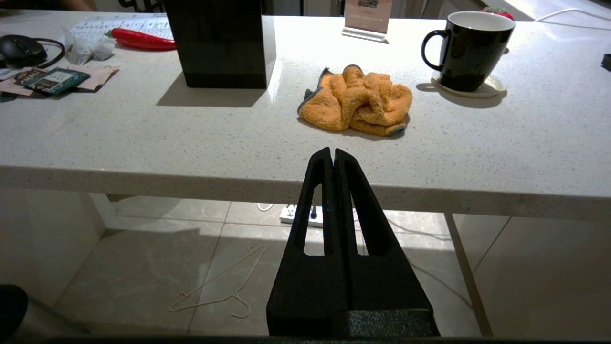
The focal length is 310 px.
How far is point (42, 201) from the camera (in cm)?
105.7
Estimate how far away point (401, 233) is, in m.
1.355
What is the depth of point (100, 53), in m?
0.587
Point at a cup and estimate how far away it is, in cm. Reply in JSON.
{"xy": [470, 45], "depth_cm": 44.3}
